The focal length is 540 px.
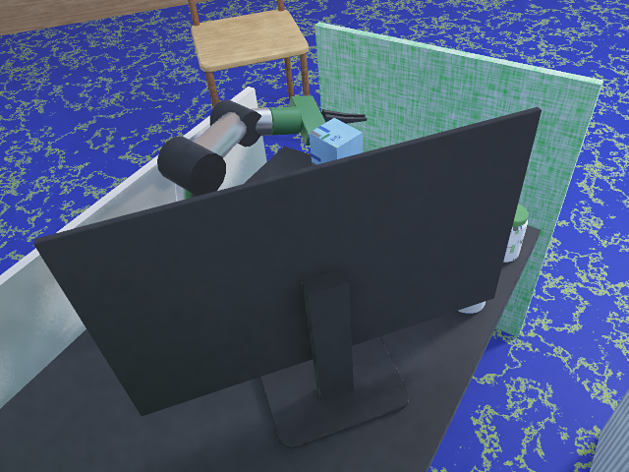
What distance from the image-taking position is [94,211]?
41.20 inches

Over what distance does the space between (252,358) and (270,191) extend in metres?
0.30

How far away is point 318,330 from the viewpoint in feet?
2.42

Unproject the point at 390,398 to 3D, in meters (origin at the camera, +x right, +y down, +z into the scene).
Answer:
(0.122, 0.259, 0.865)

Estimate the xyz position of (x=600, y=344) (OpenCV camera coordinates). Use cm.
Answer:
(86.7, 32.9, 163.0)

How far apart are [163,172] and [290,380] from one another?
1.319 feet

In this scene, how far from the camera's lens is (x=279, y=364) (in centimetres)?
80.9

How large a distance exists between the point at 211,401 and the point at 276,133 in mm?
573

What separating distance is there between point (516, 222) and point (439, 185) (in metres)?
0.39

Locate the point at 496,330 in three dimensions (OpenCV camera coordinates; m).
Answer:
(0.571, 0.297, 1.693)

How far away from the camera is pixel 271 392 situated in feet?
2.92

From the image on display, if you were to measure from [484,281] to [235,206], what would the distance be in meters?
0.45

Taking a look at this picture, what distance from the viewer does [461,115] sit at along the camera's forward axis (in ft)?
4.21

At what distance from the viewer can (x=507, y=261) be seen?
105.3 centimetres

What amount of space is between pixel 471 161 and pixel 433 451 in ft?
1.45

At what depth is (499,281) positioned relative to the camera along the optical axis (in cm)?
102.9

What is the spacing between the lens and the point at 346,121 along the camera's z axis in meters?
1.24

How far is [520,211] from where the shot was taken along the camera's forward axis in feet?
3.28
